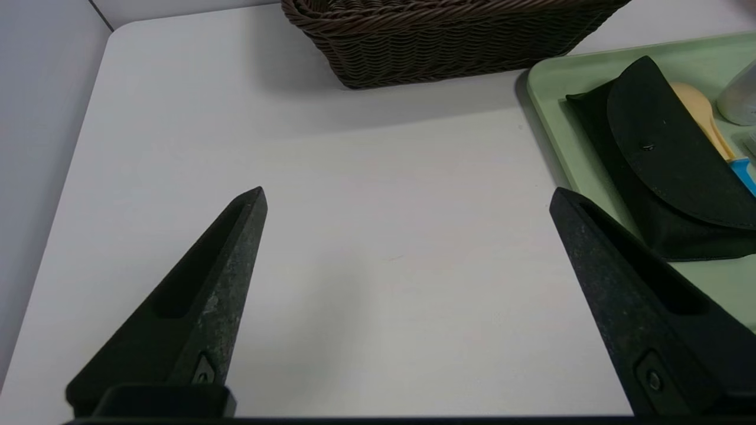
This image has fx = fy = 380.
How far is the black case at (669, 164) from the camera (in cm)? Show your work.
Physical span ≈ 15.8 cm
Opposite edges: (619, 75), (722, 258)
Span in pixels = √((722 - 619)² + (258 - 75)²) = 210 px
Distance from the camera = focal length · physical span / span in pixels = 380 · 15.8 / 210 = 28.6 cm
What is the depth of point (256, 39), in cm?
41.6
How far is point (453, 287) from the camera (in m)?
0.275
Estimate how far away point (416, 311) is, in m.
0.268
